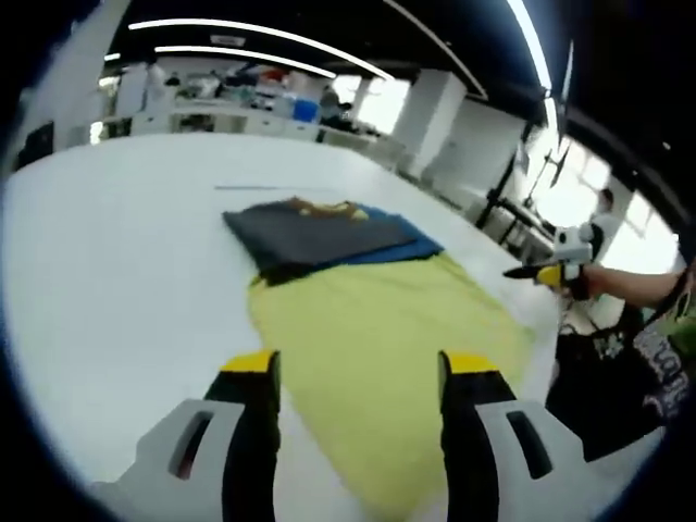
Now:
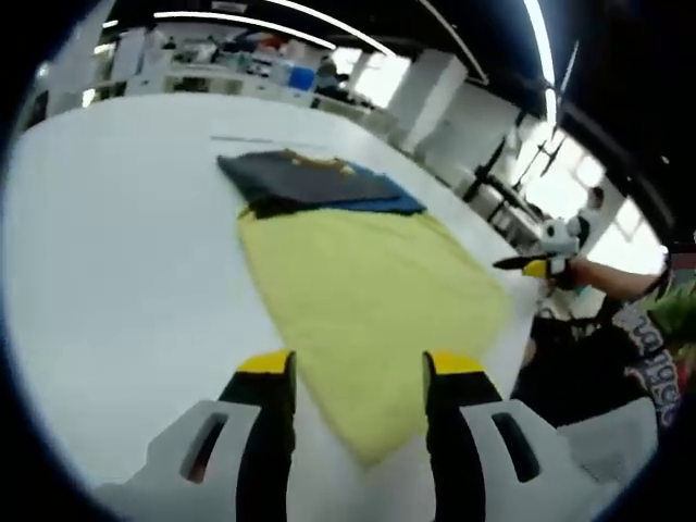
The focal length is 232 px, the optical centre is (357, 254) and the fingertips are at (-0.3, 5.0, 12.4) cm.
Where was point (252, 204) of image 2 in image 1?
[263, 272]
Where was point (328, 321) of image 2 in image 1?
[347, 394]
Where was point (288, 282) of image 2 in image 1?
[305, 358]
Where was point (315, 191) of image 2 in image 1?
[328, 248]
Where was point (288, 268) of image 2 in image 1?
[305, 342]
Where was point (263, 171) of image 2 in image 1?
[272, 228]
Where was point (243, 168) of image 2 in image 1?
[250, 225]
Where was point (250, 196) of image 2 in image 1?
[260, 261]
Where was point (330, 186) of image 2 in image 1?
[342, 238]
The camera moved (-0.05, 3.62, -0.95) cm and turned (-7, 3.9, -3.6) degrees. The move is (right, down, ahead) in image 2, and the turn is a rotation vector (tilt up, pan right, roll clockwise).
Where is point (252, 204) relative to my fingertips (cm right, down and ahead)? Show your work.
Same point in image 1: (263, 272)
Lens distortion: too large to triangulate
Depth ~ 22.2 cm
Right of the camera ~ -11.0 cm
Down from the camera ~ -5.2 cm
Offset = (right, down, depth) - fingertips = (-11.0, -5.2, 22.2) - (-0.3, 5.0, 12.4) = (-10.7, -10.2, 9.8) cm
Between the fingers? no
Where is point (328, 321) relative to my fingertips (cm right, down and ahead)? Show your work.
Same point in image 1: (347, 394)
Lens distortion: too large to triangulate
Depth ~ 17.2 cm
Right of the camera = (x - centre x) * depth / focal length = (328 - 357) * 17.2 / 232 = -2.1 cm
Down from the camera = (y - centre y) * depth / focal length = (321 - 254) * 17.2 / 232 = 5.0 cm
Offset = (right, down, depth) - fingertips = (-2.1, 5.0, 17.2) - (-0.3, 5.0, 12.4) = (-1.8, 0.0, 4.8) cm
Between the fingers? no
